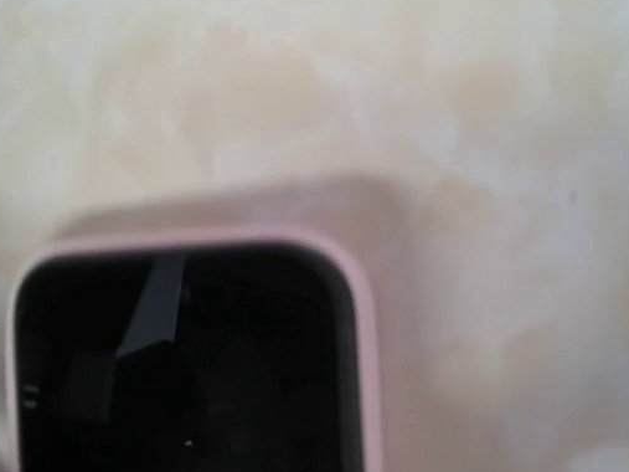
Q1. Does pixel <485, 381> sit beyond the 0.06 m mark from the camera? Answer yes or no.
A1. Yes

